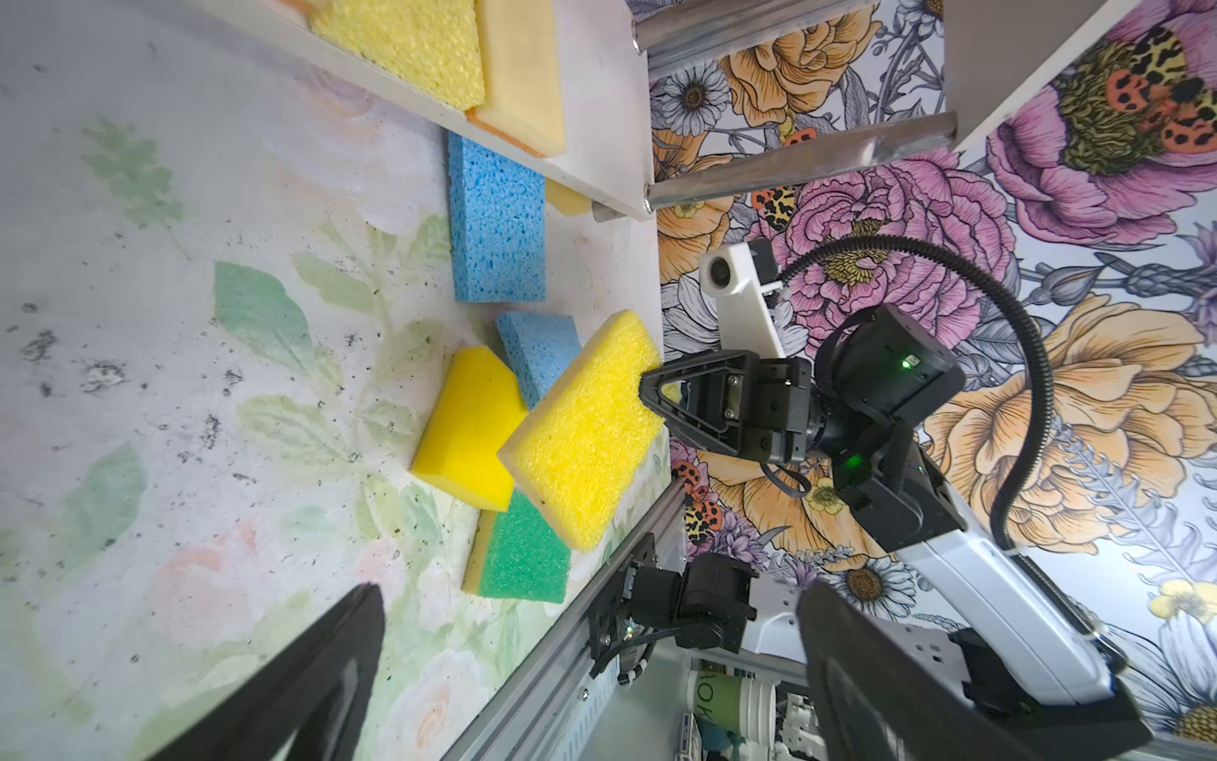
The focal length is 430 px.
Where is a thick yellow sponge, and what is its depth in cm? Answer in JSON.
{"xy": [572, 455], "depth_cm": 22.6}
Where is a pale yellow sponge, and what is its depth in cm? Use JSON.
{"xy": [416, 38], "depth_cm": 17.1}
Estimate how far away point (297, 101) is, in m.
0.207
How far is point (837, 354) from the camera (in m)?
0.322
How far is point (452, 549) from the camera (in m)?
0.284
